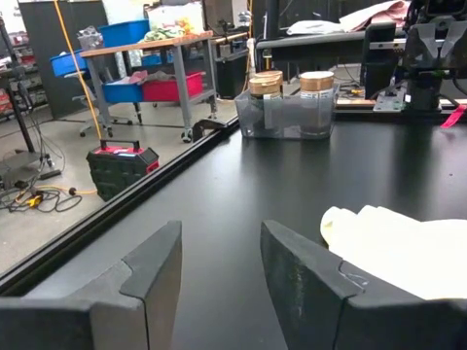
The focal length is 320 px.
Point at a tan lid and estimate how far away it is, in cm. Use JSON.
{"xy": [317, 81], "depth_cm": 56.6}
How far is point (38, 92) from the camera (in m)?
4.856
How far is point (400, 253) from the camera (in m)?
0.269
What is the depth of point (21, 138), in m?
3.775
